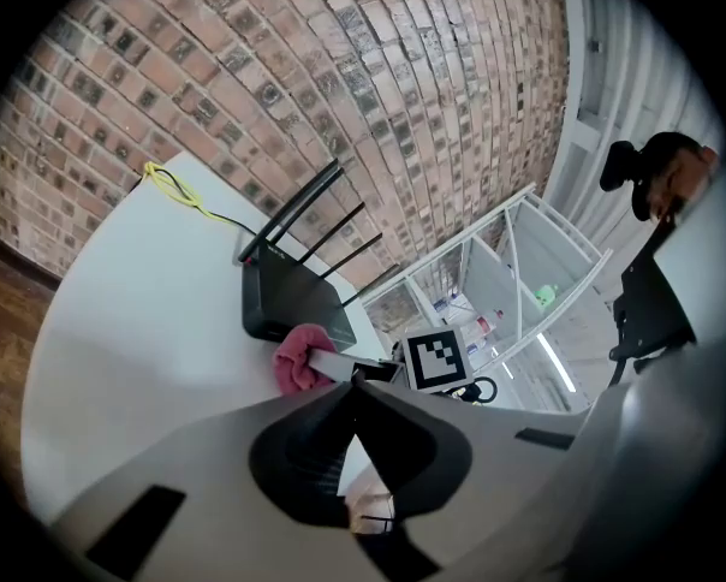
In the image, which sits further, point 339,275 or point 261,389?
point 339,275

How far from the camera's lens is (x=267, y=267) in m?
0.261

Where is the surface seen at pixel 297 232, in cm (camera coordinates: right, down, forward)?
(-21.6, -19.4, 56.4)

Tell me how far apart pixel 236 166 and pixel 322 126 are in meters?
0.234

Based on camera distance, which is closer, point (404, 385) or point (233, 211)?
point (404, 385)

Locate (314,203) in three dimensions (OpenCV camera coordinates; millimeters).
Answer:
(-147, -266, 510)

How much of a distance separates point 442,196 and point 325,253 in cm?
55.7

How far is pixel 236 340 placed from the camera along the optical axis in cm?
19.1

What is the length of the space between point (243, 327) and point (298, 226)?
426 mm

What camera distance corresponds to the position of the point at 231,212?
31.7 cm

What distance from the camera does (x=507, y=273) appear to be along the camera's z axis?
78.7cm

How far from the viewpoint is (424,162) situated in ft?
1.769

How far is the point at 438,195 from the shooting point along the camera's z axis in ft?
2.241

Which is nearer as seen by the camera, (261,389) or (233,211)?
(261,389)

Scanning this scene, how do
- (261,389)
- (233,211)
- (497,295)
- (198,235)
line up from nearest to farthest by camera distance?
(261,389)
(198,235)
(233,211)
(497,295)

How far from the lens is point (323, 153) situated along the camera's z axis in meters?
0.405

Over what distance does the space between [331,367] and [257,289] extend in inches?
5.53

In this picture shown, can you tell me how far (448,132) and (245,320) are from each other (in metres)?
0.773

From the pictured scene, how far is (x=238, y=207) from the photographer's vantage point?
0.353 metres

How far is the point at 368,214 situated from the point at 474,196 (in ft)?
1.928

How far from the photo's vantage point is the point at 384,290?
99.2 cm

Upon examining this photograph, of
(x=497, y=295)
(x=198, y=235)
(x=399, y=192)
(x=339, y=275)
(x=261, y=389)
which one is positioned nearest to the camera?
(x=261, y=389)

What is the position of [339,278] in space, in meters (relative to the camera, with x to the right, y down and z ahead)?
(-0.102, -0.055, 0.786)
